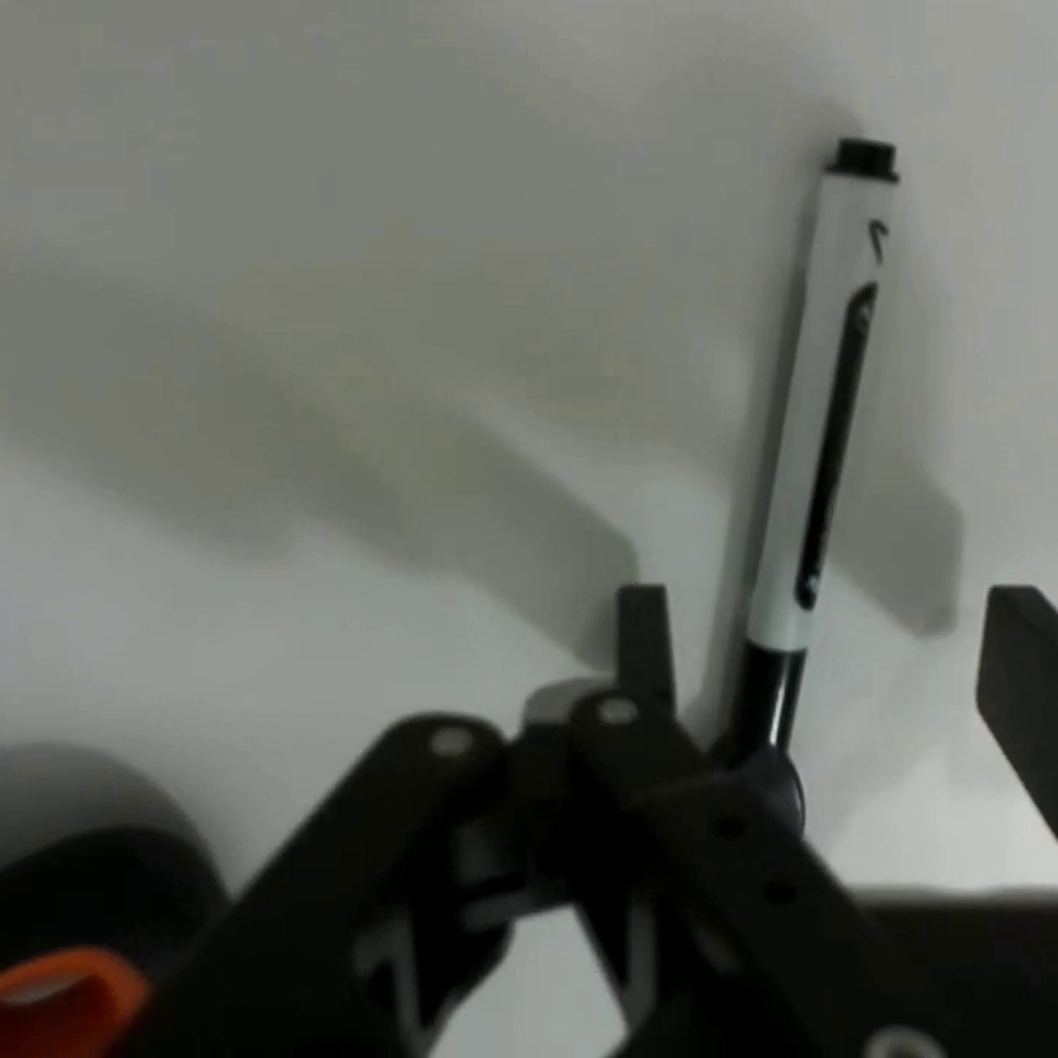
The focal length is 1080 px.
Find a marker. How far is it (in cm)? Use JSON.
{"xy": [858, 181], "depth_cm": 14.8}
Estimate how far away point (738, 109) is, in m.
0.146
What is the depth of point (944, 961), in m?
0.088
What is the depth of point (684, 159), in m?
0.147
